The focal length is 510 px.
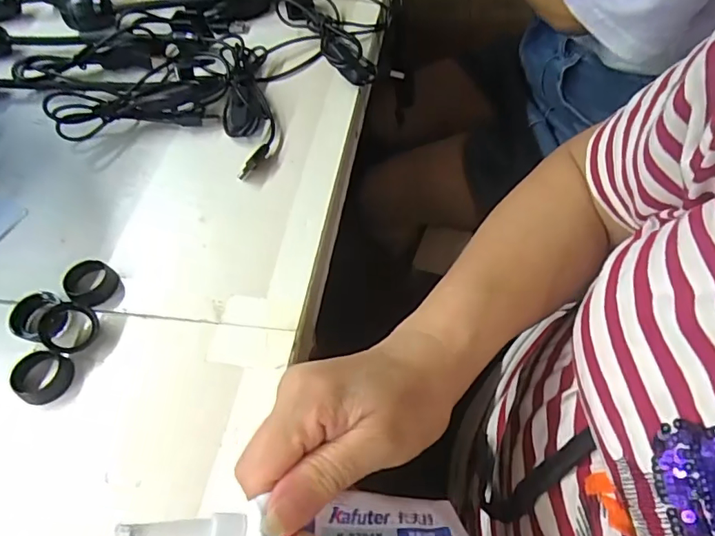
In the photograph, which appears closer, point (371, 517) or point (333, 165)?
point (371, 517)

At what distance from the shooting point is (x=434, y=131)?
728 millimetres

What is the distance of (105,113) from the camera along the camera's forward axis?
40.2cm

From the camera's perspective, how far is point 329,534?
0.217m

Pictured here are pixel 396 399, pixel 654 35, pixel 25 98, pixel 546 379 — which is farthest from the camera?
pixel 25 98

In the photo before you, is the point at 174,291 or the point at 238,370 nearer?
the point at 238,370

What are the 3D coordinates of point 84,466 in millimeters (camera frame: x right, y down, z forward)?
(-138, 101, 273)

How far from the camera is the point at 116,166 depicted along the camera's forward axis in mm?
394

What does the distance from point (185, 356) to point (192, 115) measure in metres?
0.196

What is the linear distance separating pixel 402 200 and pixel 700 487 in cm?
57.1

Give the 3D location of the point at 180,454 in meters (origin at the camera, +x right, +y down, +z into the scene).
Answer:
(-0.089, 0.095, 0.268)

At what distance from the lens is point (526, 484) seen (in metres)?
0.275

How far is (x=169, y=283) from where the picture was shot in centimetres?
32.8

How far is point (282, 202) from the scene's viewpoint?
358mm

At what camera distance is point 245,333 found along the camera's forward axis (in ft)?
0.996

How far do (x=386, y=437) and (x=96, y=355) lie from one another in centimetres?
18.7

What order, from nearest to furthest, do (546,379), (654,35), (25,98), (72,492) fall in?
(72,492) < (546,379) < (654,35) < (25,98)

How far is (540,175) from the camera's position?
35.0 centimetres

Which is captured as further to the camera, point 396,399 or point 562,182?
point 562,182

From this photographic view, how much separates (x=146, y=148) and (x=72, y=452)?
8.78 inches

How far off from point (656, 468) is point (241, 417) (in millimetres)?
198

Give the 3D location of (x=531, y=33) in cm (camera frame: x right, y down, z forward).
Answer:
(22.1, -29.7, 63.2)

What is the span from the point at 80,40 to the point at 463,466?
1.624 feet
